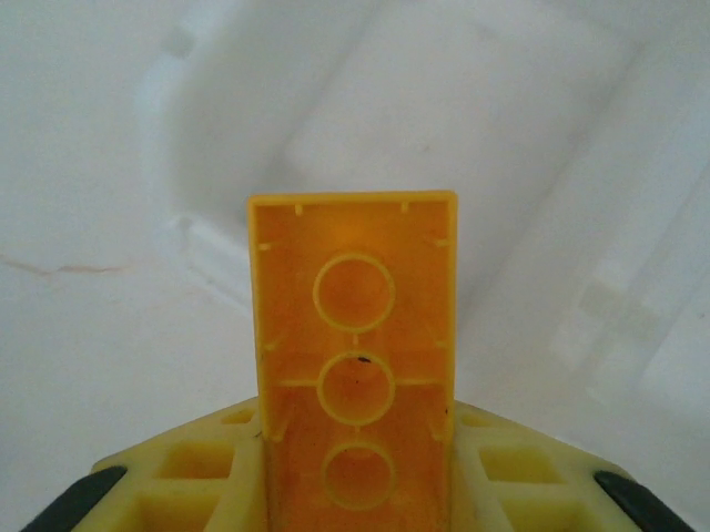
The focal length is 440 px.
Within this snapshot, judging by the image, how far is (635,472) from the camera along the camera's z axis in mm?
163

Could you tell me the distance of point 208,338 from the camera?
0.177 metres

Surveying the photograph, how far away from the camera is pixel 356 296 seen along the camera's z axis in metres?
0.068

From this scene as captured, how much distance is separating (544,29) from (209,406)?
0.666ft

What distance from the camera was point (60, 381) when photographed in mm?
181

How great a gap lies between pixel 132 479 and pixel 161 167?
15.0 cm

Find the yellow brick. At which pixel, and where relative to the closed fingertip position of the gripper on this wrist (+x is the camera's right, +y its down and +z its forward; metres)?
[355, 333], offset (-0.001, -0.024, -0.029)

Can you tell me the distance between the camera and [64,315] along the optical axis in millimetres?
182

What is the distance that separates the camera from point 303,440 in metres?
0.074

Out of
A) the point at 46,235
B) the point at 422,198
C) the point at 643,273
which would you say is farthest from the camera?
the point at 46,235

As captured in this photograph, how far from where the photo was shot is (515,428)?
7.7 cm

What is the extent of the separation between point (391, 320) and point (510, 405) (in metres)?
0.121

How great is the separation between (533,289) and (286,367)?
0.417 ft

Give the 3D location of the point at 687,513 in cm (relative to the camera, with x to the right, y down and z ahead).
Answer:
(12.4, 9.2, 16.1)

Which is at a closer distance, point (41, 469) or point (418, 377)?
point (418, 377)

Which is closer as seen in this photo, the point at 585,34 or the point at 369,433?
the point at 369,433

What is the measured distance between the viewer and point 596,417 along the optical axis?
0.540ft

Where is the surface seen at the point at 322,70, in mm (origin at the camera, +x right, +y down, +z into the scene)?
(-13, -81, 180)
